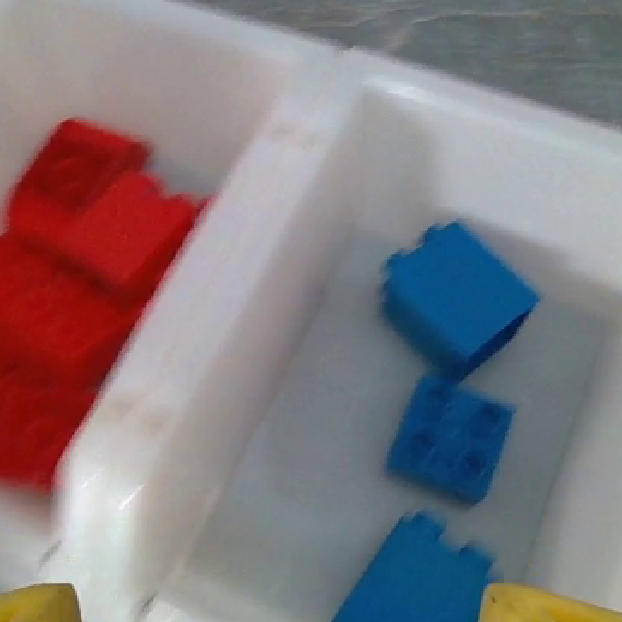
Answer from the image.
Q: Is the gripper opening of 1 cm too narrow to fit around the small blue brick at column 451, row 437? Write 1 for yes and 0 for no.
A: 1
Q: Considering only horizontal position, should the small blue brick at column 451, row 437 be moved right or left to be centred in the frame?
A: left
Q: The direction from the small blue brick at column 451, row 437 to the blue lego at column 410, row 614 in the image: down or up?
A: down
